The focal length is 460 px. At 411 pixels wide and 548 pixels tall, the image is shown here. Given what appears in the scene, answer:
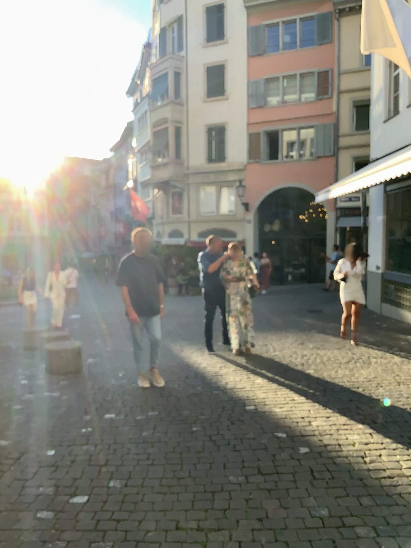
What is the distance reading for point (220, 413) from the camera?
13.9ft

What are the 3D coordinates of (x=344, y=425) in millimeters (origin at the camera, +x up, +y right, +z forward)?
(-1301, 1153, 3814)

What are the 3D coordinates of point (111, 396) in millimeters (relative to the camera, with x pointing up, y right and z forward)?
(-1328, -967, 4801)

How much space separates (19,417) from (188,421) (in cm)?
151

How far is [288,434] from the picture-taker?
144 inches

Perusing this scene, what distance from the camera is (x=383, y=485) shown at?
2801 millimetres

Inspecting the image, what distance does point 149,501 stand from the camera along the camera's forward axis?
2.70 m

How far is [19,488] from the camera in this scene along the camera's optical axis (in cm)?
288

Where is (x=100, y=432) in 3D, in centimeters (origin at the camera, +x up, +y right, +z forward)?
(-136, -86, 382)

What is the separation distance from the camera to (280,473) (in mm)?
3000

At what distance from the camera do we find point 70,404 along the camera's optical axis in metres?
4.52

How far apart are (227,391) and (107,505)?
2373 millimetres

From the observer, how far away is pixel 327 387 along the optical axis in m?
4.93

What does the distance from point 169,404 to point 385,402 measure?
2.08m

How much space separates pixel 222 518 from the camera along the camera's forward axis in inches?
98.8
